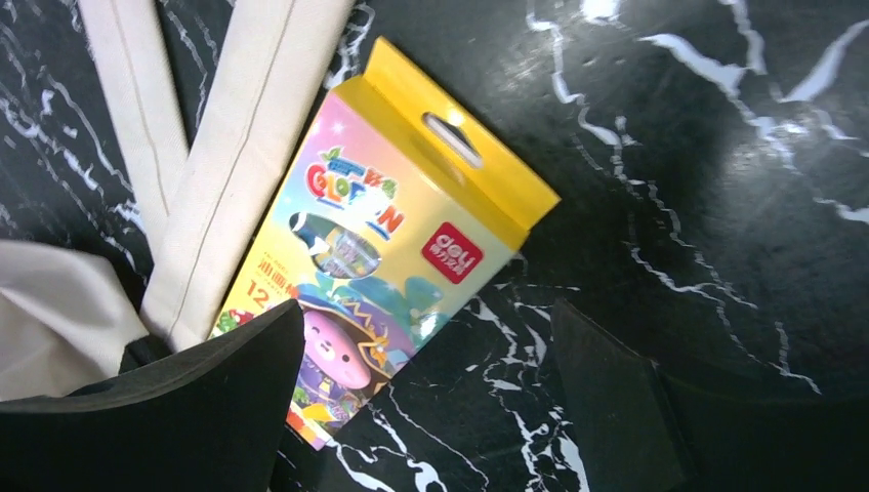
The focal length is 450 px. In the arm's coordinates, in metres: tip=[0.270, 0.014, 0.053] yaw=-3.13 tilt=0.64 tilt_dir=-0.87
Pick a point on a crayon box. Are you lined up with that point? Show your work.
Crayon box: pixel (389, 236)
Spot straight below the gripper: (437, 277)
Offset right in the image ≈ -0.019 m
Offset up in the image ≈ 0.014 m
Image right, in the arm's axes = (cos(yaw), sin(yaw)) = (cos(-3.13), sin(-3.13)) = (-1.000, -0.012)
Image up, in the arm's axes = (-sin(yaw), cos(yaw)) = (0.012, -1.000)
Move = offset right × image right + offset up × image up = -0.019 × (-1.000, -0.012) + 0.014 × (0.012, -1.000) = (0.019, -0.014) m
Target = tip + move = (0.270, 0.014) + (0.019, -0.014) = (0.289, 0.000) m
Length of the move = √(0.019² + (-0.014)²) = 0.024 m
Lined up (within 0.02 m)? 0.024 ≥ 0.02, so no
